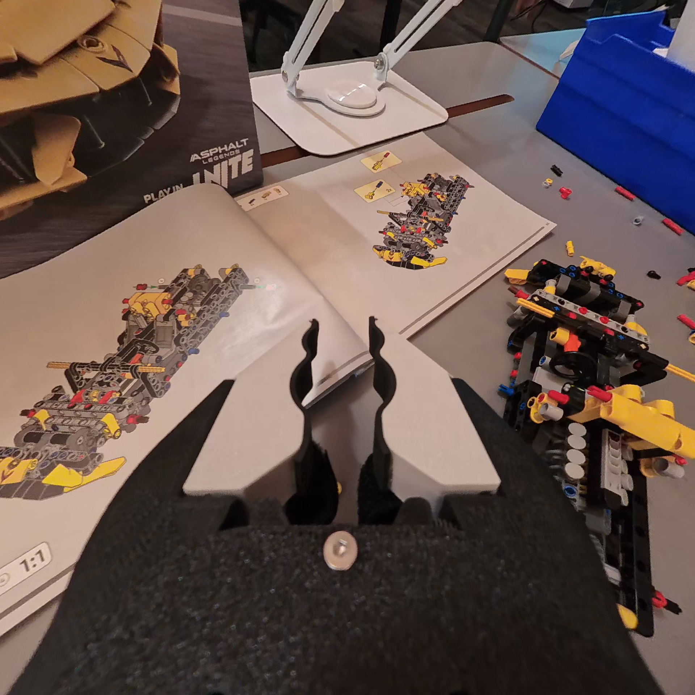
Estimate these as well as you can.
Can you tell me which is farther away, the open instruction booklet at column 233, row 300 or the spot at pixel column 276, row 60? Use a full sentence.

Looking at the open instruction booklet at column 233, row 300 and the spot at pixel column 276, row 60, the one further back is the spot at pixel column 276, row 60.

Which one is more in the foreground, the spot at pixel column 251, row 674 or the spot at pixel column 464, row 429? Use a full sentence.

Of the spot at pixel column 251, row 674 and the spot at pixel column 464, row 429, the lower depth value goes to the spot at pixel column 251, row 674.

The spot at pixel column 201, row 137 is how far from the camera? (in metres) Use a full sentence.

The spot at pixel column 201, row 137 is at a depth of 0.209 metres.

